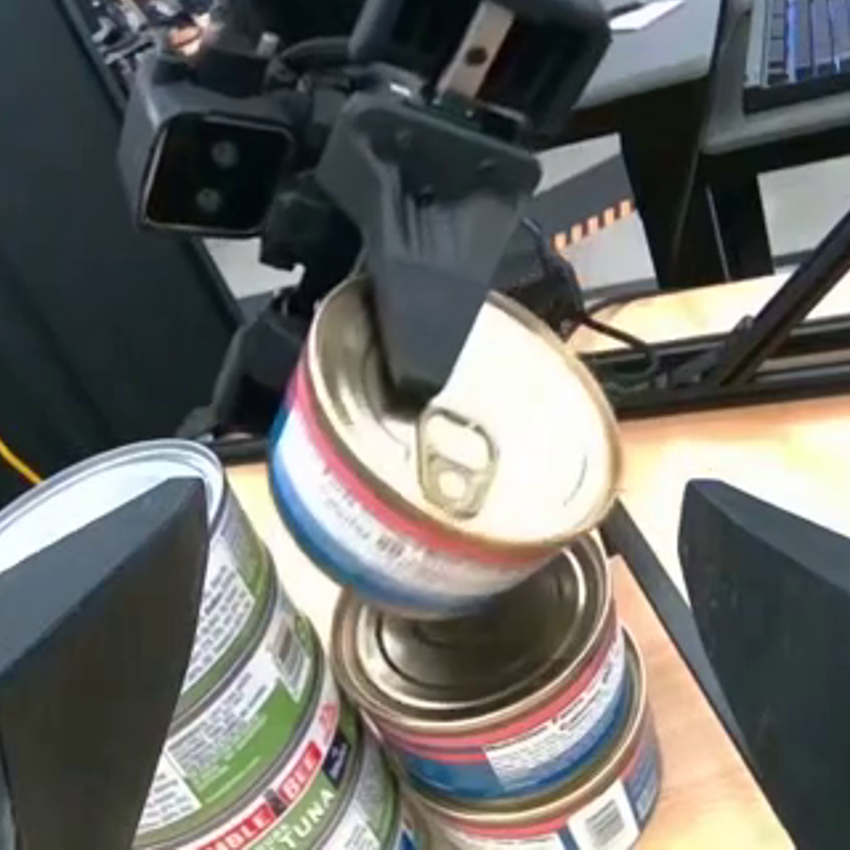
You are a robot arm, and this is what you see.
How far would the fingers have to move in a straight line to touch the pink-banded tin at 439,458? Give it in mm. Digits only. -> 97
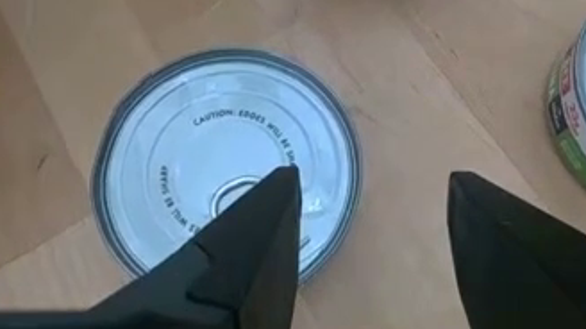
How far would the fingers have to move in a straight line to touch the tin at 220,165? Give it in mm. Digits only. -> 88
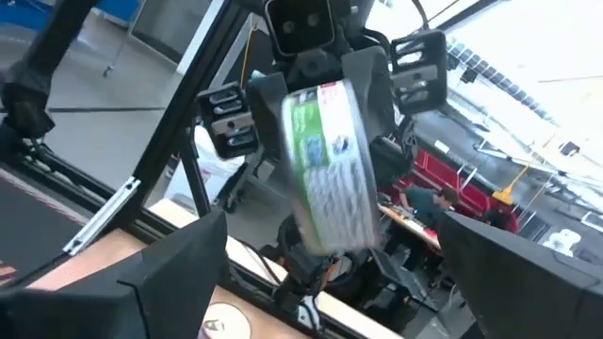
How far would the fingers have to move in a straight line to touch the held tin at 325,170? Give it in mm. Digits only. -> 23
